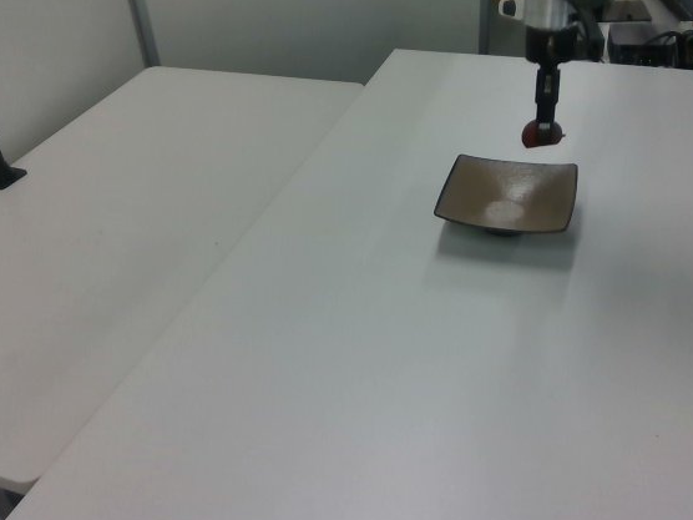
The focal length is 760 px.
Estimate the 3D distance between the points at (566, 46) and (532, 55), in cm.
4.9
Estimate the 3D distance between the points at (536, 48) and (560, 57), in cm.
3.8
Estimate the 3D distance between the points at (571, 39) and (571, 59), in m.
0.031
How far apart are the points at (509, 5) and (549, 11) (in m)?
0.086
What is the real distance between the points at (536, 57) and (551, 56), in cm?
2.2
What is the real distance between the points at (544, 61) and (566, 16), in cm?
7.1
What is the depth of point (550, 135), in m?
1.196
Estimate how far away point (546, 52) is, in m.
1.120
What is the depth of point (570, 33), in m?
1.115
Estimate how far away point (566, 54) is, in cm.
112.3
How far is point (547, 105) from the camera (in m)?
1.137
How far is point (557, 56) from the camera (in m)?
1.120
